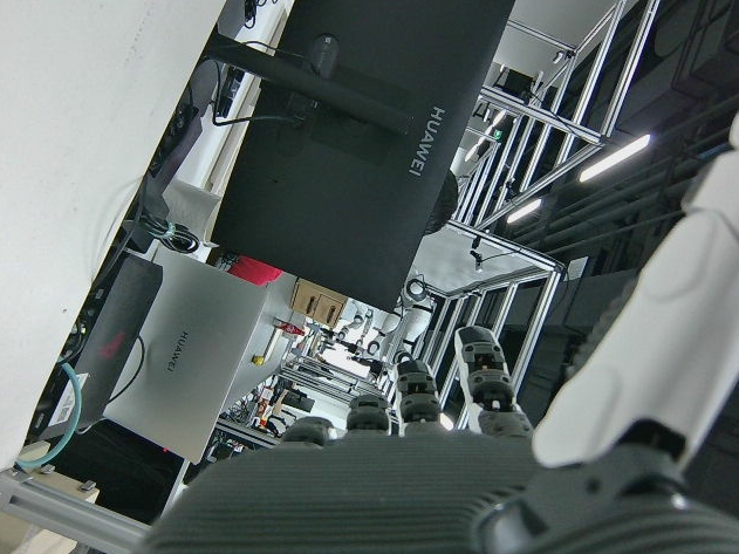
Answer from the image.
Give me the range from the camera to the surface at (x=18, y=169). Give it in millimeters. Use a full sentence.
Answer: The z-distance from the camera to the surface at (x=18, y=169) is 415 mm.
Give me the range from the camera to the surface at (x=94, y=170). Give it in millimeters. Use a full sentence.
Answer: The z-distance from the camera to the surface at (x=94, y=170) is 519 mm.
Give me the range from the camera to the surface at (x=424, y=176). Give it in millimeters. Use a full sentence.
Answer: The z-distance from the camera to the surface at (x=424, y=176) is 824 mm.
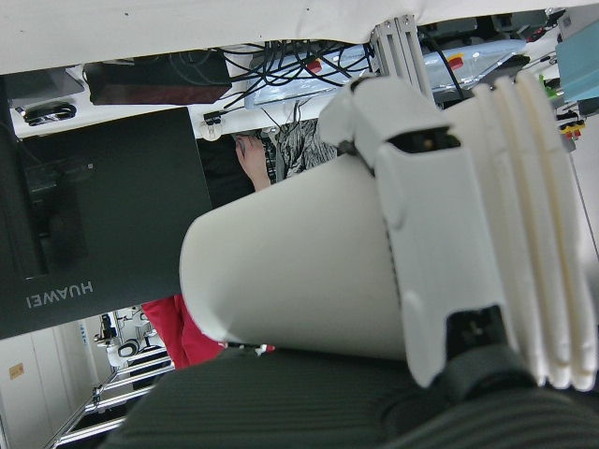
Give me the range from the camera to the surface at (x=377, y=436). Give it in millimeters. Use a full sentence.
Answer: The z-distance from the camera to the surface at (x=377, y=436) is 82 mm.
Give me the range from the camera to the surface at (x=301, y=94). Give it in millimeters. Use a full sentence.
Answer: The z-distance from the camera to the surface at (x=301, y=94) is 1002 mm.
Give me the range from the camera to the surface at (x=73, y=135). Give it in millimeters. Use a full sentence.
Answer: The z-distance from the camera to the surface at (x=73, y=135) is 730 mm.
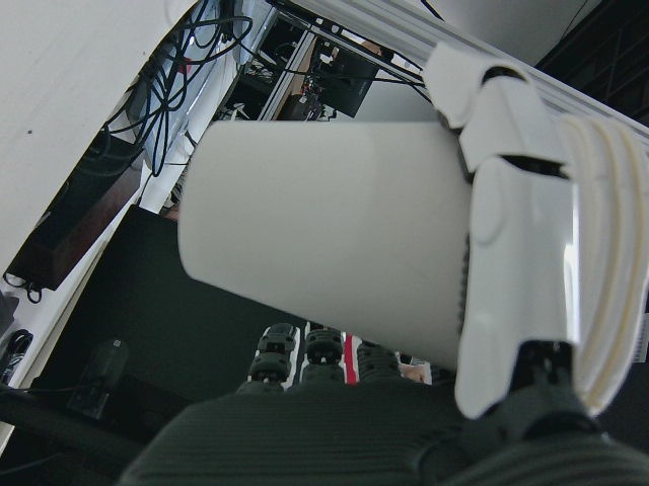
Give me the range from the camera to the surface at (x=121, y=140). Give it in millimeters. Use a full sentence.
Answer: The z-distance from the camera to the surface at (x=121, y=140) is 683 mm.
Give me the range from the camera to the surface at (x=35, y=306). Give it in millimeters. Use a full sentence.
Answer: The z-distance from the camera to the surface at (x=35, y=306) is 715 mm.
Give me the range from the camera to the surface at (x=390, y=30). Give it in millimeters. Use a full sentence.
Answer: The z-distance from the camera to the surface at (x=390, y=30) is 595 mm.
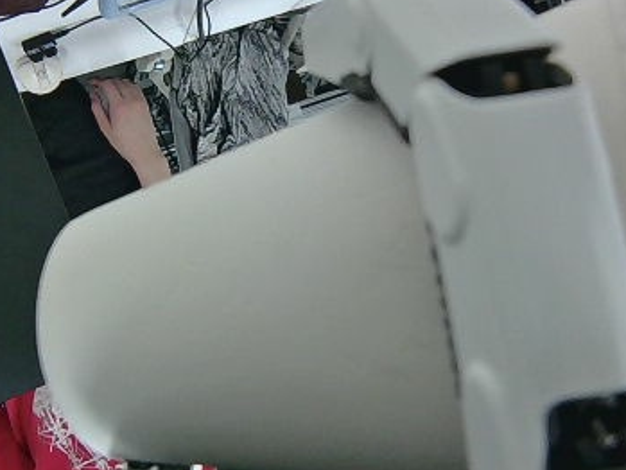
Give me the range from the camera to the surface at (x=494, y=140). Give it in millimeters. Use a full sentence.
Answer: The z-distance from the camera to the surface at (x=494, y=140) is 84 mm.
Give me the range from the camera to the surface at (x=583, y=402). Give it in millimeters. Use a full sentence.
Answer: The z-distance from the camera to the surface at (x=583, y=402) is 81 mm.
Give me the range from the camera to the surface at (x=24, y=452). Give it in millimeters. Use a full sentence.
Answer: The z-distance from the camera to the surface at (x=24, y=452) is 1289 mm.
